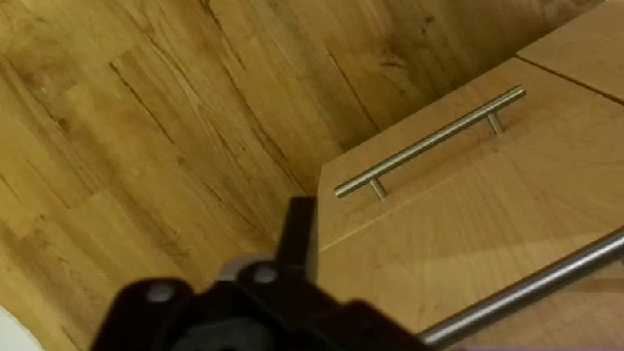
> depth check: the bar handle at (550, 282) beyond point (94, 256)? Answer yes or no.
no
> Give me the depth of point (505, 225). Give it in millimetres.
378
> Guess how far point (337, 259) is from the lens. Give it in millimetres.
475
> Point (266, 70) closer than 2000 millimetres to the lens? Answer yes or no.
yes
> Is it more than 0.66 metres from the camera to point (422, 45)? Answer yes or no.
yes
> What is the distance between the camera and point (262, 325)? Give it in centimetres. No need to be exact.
11
